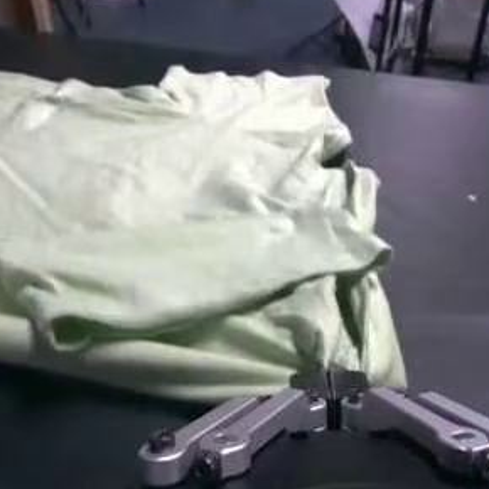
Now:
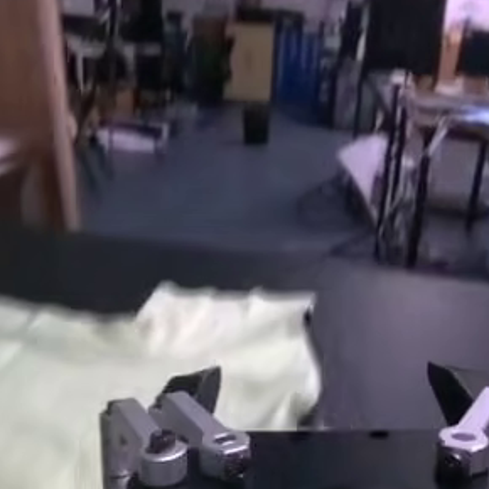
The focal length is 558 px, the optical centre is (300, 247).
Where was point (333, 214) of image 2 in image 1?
[328, 63]
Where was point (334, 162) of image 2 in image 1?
[330, 7]
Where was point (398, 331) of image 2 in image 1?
[406, 126]
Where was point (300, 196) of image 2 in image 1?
[294, 45]
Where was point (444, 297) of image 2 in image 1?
[453, 99]
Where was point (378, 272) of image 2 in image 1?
[383, 76]
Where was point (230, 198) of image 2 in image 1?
[219, 47]
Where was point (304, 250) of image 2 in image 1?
hidden
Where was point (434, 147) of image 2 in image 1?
out of view
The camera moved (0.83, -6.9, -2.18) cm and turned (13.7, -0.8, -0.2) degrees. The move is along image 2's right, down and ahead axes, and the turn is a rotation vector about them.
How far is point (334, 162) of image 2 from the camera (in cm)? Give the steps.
Same point in image 1: (330, 7)
Lens distortion: small
Without the rotation = (330, 7) rotated by (-13.7, 0.8, 0.2) degrees = (336, 153)
Shift in y = 153 - 162 = -9 px, too small to triangulate
Depth ≈ 483.0 cm
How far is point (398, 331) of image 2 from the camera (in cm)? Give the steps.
Same point in image 1: (406, 126)
Lens distortion: small
Without the rotation = (406, 126) rotated by (-13.7, 0.8, 0.2) degrees = (412, 262)
Shift in y = 262 - 331 = -69 px
Pixels from centre = 262 - 247 = 15 px
Depth = (focal length × move down - pixels from centre × move ahead) / shift = (558 × (-6.9) - 15 × (-2.18)) / (-69) = (-3850.2 - (-32.7)) / (-69) = -3817.5 / (-69) = 55.3 cm
